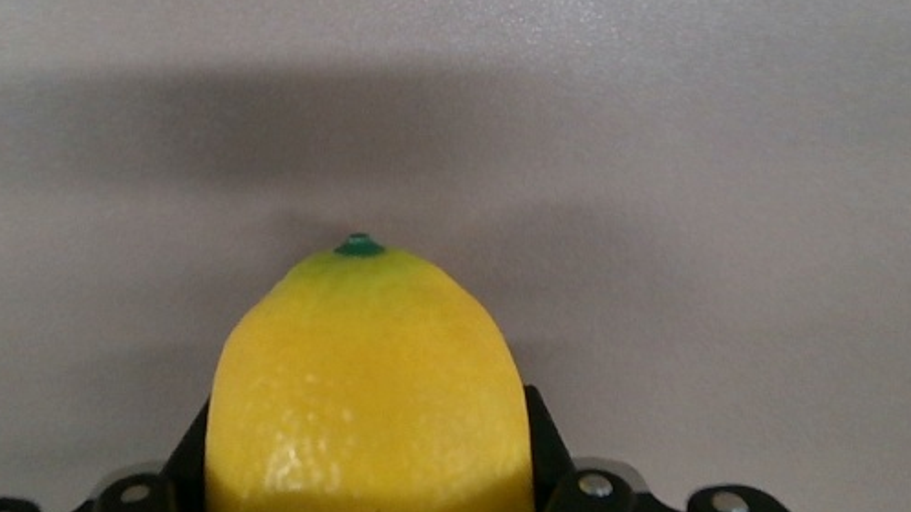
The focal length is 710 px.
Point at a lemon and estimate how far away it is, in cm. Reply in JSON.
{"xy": [368, 467], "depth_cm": 10.5}
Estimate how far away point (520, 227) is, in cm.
17.5
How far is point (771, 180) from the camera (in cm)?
17.3
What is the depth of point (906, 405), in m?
0.18
